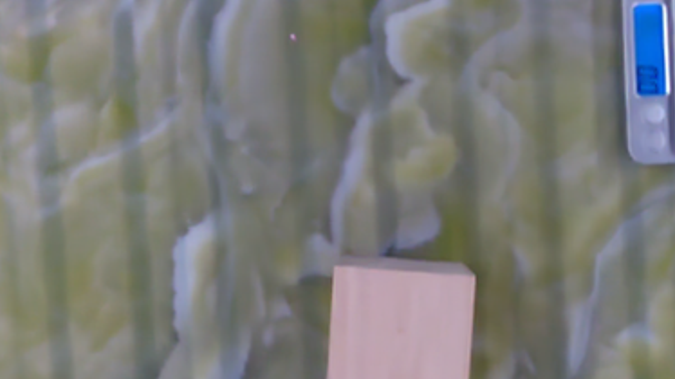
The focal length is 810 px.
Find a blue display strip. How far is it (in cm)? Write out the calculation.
Position in the image: (648, 49)
Endpoints: (649, 4), (649, 94)
Size in pixels = 94 - 4 = 90 px
Physical size ≈ 4.2 cm
Depth = focal length · physical size / size in pixels = 810 · 4.2 / 90 = 37.8 cm
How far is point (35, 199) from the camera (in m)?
0.392
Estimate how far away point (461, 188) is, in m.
0.396
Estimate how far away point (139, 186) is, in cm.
39.3
